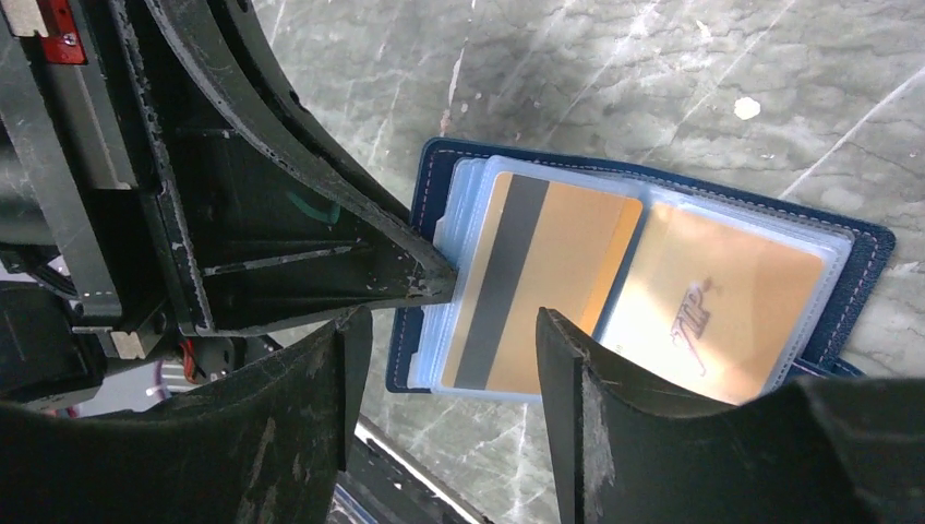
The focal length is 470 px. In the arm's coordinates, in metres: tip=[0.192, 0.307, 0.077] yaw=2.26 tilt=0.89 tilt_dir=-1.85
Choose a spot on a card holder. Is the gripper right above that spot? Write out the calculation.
Card holder: at (862, 262)
Spot straight below the gripper: (491, 303)
Gap right in the picture ≈ 0.103 m
Gap up in the picture ≈ 0.018 m
Picture right, in the arm's axes = (cos(yaw), sin(yaw)) = (cos(2.26), sin(2.26)) = (-0.636, 0.772)
Picture up, in the arm's axes = (-sin(yaw), cos(yaw)) = (-0.772, -0.636)
Move = gap right · picture right + gap up · picture up = 0.103 · (-0.636, 0.772) + 0.018 · (-0.772, -0.636) = (-0.079, 0.068) m
New position = tip + move = (0.192, 0.307) + (-0.079, 0.068) = (0.113, 0.375) m
Length of the move = √((-0.079)² + 0.068²) = 0.104 m
Lined up (within 0.02 m)? 0.104 ≥ 0.02, so no
